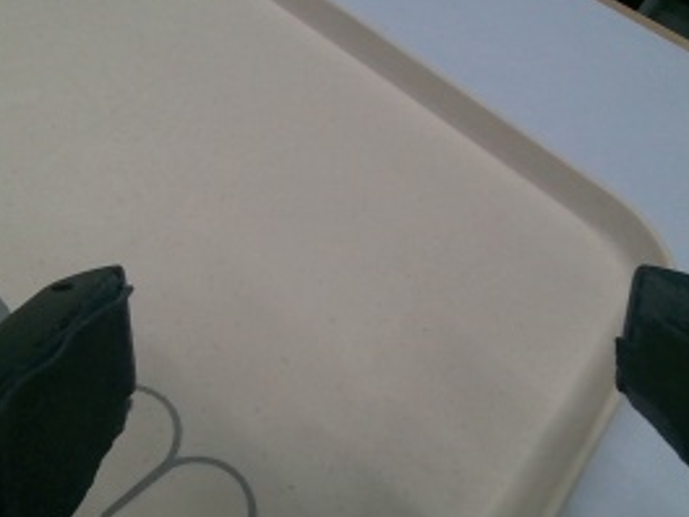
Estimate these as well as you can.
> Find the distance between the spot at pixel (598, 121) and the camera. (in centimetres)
about 27.0 centimetres
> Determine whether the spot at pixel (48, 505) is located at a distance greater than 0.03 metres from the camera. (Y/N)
Y
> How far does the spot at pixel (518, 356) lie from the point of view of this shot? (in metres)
about 0.155 metres
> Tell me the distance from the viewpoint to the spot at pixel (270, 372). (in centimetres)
about 13.1 centimetres
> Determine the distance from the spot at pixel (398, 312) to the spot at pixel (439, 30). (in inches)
about 7.5 inches
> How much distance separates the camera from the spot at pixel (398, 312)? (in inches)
about 6.1 inches
